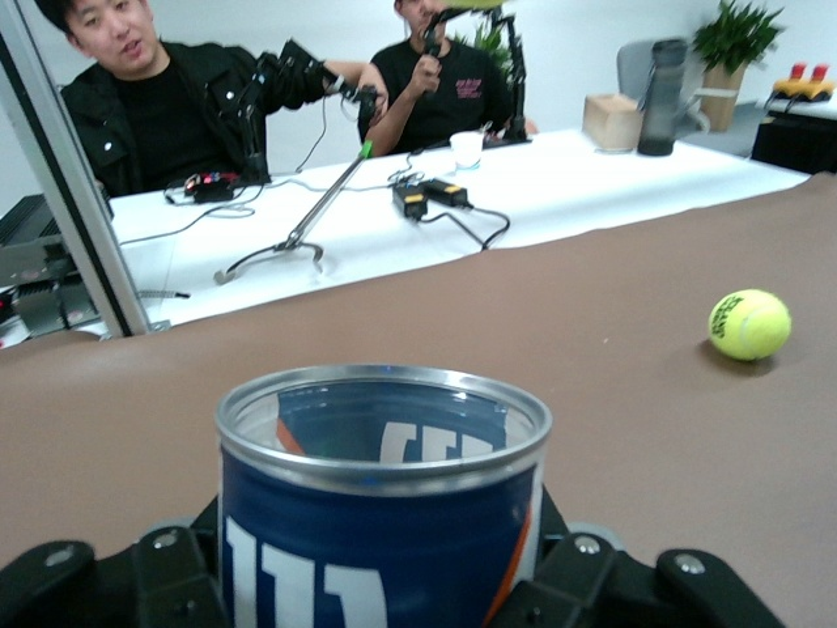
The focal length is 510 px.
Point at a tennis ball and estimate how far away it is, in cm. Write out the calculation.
Location: (748, 321)
Endpoints: (750, 289), (750, 360)
Apparent size = 360 - 289 = 71 px
True size ~ 6.7 cm
Distance = focal length * true size / apparent size = 510 * 6.7 / 71 = 48.1 cm
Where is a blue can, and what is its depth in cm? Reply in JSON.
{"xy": [379, 503], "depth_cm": 8.6}
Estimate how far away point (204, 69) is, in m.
1.381
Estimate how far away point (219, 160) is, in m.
1.431
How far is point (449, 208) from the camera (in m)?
0.930
